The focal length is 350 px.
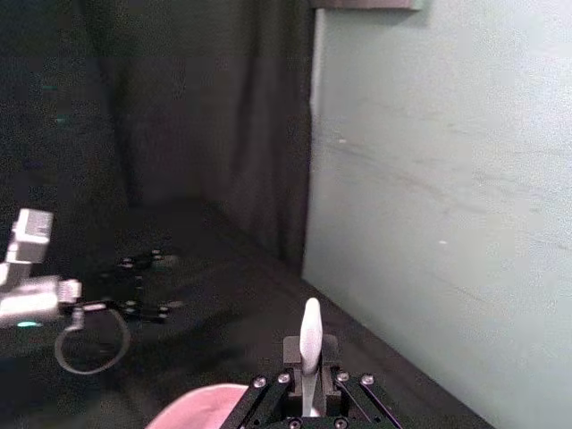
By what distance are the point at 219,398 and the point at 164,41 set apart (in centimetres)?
68.1

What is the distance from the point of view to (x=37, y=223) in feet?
1.129

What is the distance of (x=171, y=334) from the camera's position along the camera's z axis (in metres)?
0.548

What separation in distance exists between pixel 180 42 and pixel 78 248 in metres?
0.487

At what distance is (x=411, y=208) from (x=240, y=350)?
485 millimetres

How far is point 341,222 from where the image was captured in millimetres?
965

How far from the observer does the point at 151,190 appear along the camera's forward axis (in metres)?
0.883

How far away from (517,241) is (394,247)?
26.9cm

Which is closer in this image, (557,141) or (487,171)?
(557,141)

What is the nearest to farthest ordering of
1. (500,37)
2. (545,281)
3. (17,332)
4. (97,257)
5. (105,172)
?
(17,332) < (500,37) < (545,281) < (97,257) < (105,172)

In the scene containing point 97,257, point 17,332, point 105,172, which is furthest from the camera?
point 105,172

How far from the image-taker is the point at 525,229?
621mm

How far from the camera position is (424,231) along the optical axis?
78.1 cm

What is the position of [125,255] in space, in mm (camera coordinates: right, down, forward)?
(-326, 81, 715)

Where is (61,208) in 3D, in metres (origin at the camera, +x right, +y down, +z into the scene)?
(-0.498, -0.015, 0.775)

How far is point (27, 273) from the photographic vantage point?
0.379 meters

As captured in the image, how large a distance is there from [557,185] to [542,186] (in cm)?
2.1

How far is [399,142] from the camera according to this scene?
75.9cm

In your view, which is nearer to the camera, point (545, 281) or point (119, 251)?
point (545, 281)

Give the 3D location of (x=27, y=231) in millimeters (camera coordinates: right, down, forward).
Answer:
(-249, 15, 336)

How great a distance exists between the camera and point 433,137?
0.699 metres

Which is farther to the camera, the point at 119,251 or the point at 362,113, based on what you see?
the point at 362,113

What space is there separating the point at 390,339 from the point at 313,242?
34.8 centimetres
